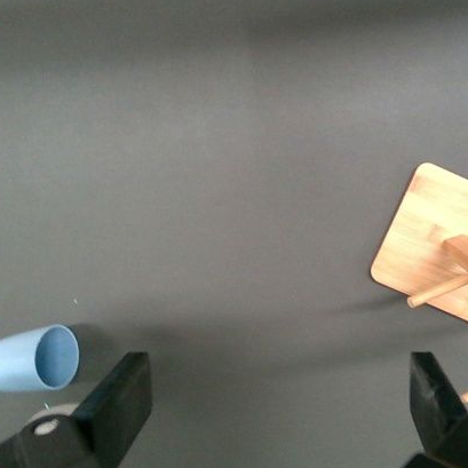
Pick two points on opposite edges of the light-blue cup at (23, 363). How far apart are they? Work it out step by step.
Actual size: about 6.7 cm
Edges: (22, 333), (25, 391)
Size in the image = sqrt((25 - 22)^2 + (391 - 333)^2) = 58 px
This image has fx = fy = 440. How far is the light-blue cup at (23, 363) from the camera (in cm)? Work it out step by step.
Distance = focal length * actual size / size in the image = 440 * 6.7 / 58 = 50.8 cm
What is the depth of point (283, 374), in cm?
58.8
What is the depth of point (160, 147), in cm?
57.5
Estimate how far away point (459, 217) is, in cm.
55.3
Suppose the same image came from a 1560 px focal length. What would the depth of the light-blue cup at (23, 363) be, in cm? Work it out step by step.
Distance = focal length * actual size / size in the image = 1560 * 6.7 / 58 = 180.2 cm
